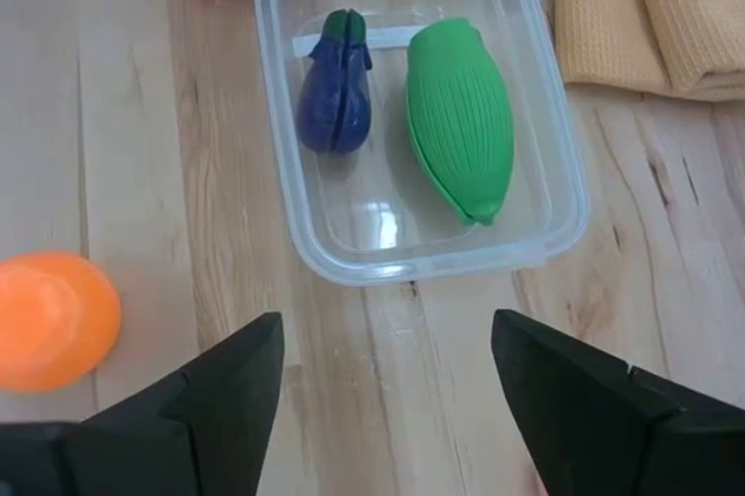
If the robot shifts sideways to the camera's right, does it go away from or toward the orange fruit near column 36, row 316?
away from

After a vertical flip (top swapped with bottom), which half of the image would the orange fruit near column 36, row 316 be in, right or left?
left

